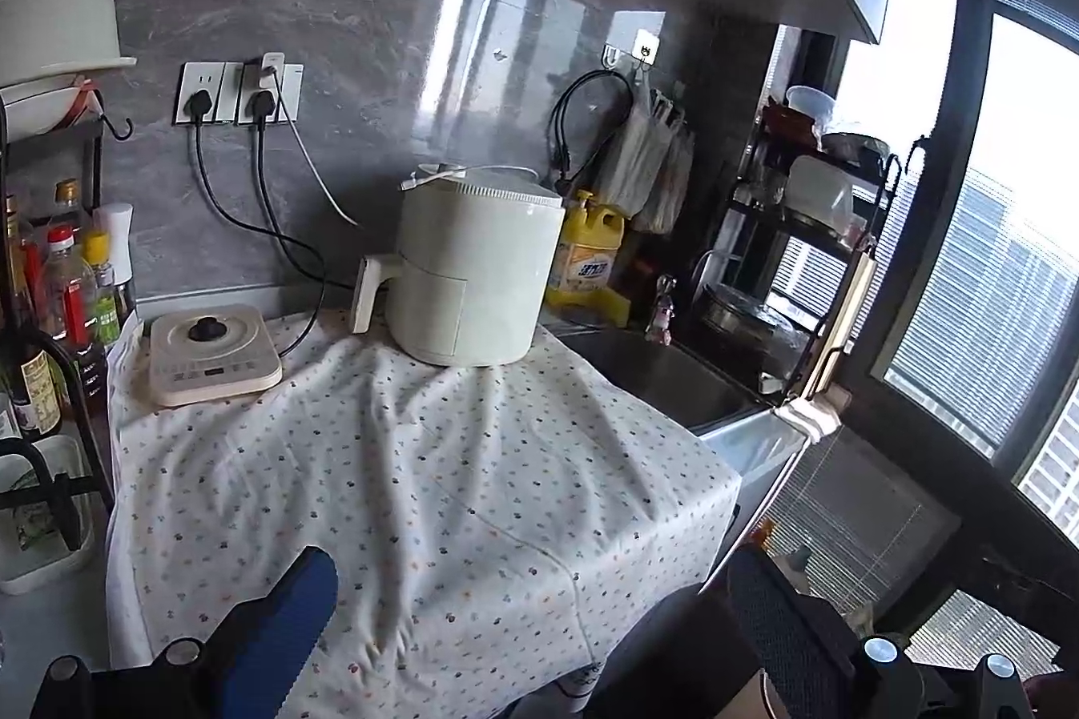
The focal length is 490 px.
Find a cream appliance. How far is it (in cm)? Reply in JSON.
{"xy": [470, 266], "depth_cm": 59.7}
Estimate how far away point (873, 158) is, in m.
0.644
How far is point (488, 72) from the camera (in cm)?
67.7
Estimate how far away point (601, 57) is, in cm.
76.7
